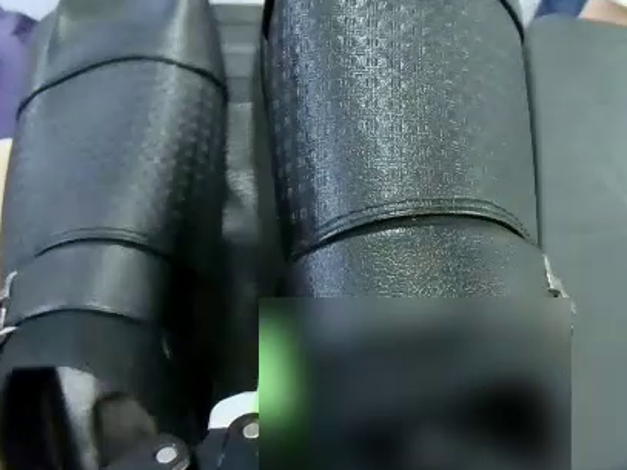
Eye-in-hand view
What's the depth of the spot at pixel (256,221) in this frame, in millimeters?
223 millimeters.
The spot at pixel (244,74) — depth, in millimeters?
226 millimeters.
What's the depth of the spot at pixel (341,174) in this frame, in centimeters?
11.5 centimeters.
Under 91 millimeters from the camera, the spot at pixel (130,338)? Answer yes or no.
No.
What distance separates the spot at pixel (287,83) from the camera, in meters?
0.127 meters.
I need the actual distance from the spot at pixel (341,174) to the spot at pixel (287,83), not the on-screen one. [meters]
0.028 meters.
